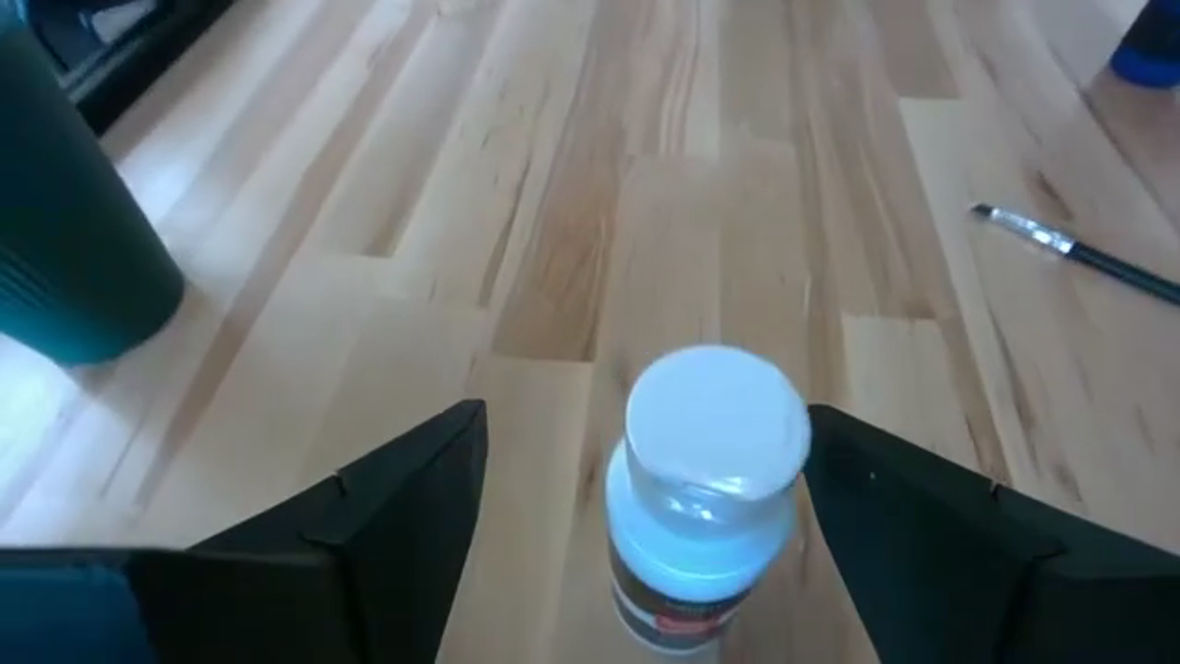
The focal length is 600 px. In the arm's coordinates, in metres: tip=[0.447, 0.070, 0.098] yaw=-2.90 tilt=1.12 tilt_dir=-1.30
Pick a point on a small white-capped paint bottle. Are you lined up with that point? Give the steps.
Small white-capped paint bottle: pixel (710, 452)
Going straight down, the gripper lands at: (648, 440)
Error right in the image ≈ 0.009 m
Error up in the image ≈ -0.015 m
Image right, in the arm's axes = (cos(yaw), sin(yaw)) = (cos(-2.90), sin(-2.90)) = (-0.971, -0.239)
Image up, in the arm's axes = (-sin(yaw), cos(yaw)) = (0.239, -0.971)
Move = error right * image right + error up * image up = 0.009 * (-0.971, -0.239) + (-0.015) * (0.239, -0.971) = (-0.012, 0.012) m
New position = tip + move = (0.447, 0.070) + (-0.012, 0.012) = (0.435, 0.082) m
Length of the move = sqrt((-0.012)^2 + 0.012^2) = 0.017 m
Lined up (within 0.02 m)? 0.017 < 0.02, so yes
